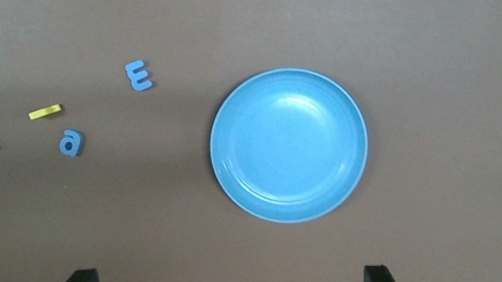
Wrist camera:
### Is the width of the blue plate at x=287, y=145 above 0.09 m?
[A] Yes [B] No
[A] Yes

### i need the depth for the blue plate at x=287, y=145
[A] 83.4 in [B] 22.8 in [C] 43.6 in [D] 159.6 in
[B] 22.8 in

